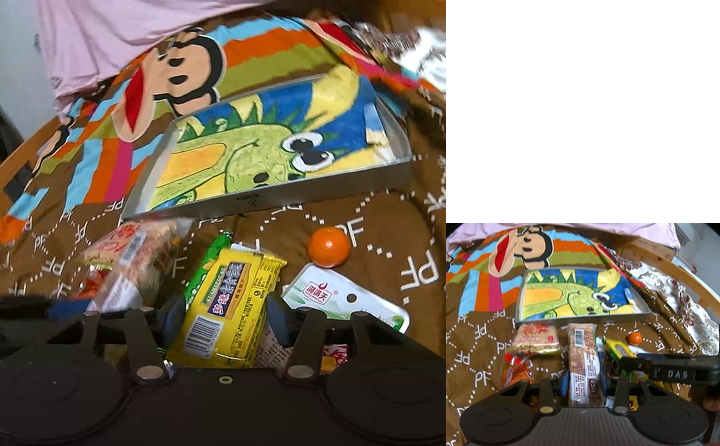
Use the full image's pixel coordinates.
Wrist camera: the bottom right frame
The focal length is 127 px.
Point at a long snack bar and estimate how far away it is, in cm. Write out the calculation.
Location: (583, 360)
Endpoints: (569, 365), (599, 365)
Span in the image = 599 − 569 = 30 px
Real span ≈ 3.7 cm
Distance = focal length × real span / span in the image = 127 × 3.7 / 30 = 15.7 cm
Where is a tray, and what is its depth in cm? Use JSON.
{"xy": [519, 298], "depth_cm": 27.5}
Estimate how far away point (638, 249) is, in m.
0.54
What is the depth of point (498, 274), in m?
0.31
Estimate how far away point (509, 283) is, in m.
0.31
